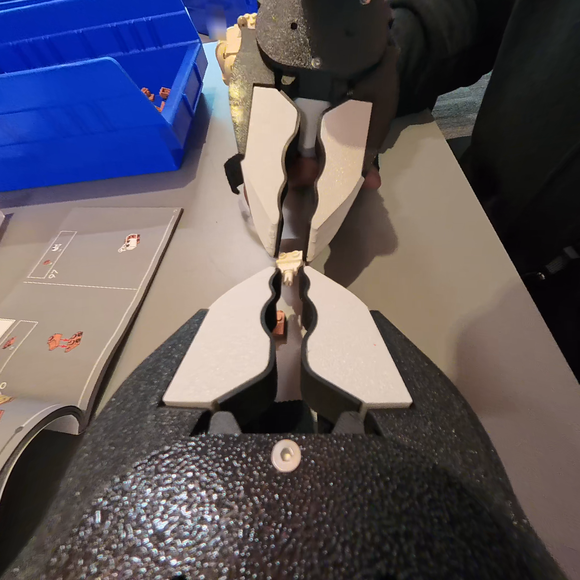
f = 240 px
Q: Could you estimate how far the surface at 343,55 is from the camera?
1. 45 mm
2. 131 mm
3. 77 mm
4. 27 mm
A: 2
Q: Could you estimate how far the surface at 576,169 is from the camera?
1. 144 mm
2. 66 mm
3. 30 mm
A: 1
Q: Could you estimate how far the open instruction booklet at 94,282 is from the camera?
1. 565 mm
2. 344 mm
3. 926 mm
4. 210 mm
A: 4
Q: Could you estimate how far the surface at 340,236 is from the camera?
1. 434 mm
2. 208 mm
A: 2
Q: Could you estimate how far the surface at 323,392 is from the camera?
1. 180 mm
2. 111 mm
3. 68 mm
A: 3
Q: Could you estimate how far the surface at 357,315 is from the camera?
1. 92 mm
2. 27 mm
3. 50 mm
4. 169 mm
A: 1
